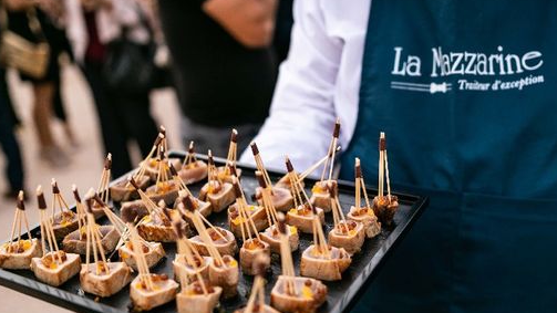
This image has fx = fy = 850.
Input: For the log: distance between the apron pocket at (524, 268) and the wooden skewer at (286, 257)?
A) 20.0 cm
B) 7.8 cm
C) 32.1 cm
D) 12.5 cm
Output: C
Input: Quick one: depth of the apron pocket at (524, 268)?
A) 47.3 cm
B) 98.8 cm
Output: B
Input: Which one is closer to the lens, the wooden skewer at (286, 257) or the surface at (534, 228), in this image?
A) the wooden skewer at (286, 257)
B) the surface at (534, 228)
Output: A
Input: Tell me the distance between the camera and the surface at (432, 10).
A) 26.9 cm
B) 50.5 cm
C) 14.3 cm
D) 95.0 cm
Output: D
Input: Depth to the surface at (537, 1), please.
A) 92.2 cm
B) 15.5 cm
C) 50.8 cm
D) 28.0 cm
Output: A
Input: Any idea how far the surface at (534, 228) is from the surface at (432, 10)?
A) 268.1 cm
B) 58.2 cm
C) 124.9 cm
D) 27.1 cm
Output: D
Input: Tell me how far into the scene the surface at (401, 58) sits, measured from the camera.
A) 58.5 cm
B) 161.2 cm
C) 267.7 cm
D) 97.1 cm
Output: D
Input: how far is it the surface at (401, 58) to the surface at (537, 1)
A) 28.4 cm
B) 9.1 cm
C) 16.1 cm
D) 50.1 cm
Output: C
